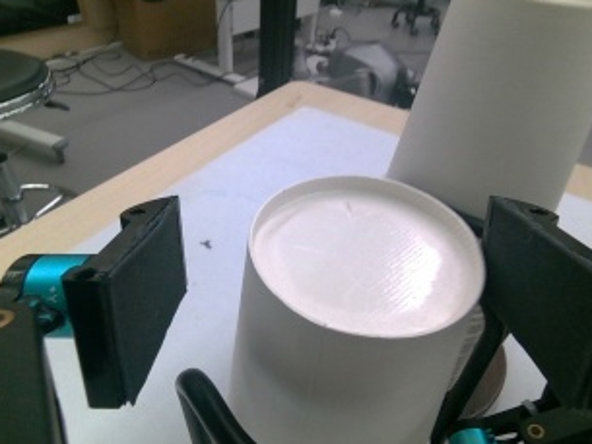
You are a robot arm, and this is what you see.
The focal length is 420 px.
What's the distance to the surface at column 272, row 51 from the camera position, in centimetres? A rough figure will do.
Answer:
About 127cm.
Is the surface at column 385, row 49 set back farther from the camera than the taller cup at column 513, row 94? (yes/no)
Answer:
Yes.
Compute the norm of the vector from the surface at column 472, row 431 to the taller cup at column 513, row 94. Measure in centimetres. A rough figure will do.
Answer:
About 12cm.
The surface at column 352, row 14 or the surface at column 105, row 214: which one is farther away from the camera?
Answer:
The surface at column 352, row 14.
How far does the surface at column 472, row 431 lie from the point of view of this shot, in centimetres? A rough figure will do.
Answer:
About 16cm.
